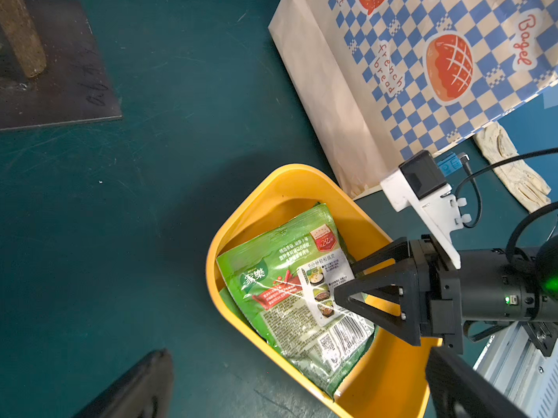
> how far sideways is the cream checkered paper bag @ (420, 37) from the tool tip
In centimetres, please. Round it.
Should be 11 centimetres to the right.
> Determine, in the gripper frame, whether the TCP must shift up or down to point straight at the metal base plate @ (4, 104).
The gripper should go up.
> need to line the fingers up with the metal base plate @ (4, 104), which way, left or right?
Hmm, left.
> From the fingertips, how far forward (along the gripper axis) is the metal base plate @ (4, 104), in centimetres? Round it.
The metal base plate @ (4, 104): 17 centimetres.
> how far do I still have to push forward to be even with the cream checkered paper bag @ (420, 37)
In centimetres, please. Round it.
That'd be 22 centimetres.
